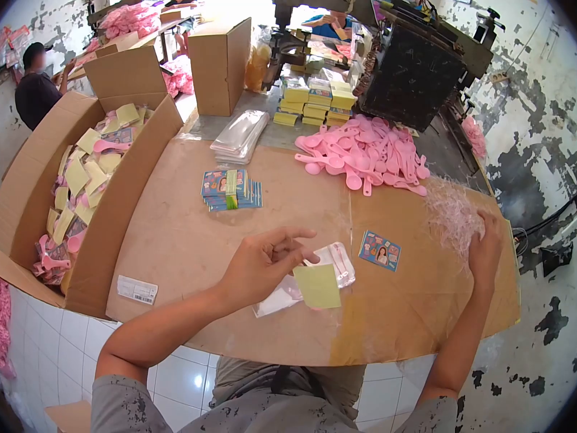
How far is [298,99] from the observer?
52.1 cm

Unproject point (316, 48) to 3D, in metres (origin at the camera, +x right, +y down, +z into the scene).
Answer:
(0.163, -0.932, 0.970)

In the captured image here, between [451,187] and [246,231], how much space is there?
621 millimetres

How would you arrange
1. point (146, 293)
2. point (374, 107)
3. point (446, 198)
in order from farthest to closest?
point (446, 198), point (374, 107), point (146, 293)

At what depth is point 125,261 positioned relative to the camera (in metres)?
0.348

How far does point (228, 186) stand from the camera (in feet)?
1.411

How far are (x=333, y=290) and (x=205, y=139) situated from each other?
458 millimetres

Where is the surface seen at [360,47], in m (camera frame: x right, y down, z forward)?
(0.209, -0.473, 0.466)

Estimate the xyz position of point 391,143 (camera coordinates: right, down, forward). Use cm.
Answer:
(28.4, -20.1, 54.1)

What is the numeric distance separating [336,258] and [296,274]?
120mm

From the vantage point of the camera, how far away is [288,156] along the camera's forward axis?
1.683 feet

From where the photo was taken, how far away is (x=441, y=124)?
2.483 feet

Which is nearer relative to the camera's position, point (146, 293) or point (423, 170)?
point (146, 293)

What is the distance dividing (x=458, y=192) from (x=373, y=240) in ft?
1.326

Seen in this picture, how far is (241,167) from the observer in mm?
472

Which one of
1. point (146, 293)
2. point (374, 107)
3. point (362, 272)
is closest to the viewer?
point (146, 293)

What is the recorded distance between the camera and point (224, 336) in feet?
1.058

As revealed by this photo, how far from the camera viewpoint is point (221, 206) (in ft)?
1.390

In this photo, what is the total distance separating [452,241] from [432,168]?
253 mm

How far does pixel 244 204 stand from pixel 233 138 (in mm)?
177

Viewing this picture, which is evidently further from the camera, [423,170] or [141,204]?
[423,170]

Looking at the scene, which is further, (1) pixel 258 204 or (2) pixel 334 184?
(2) pixel 334 184

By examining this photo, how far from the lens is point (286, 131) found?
1.864 feet
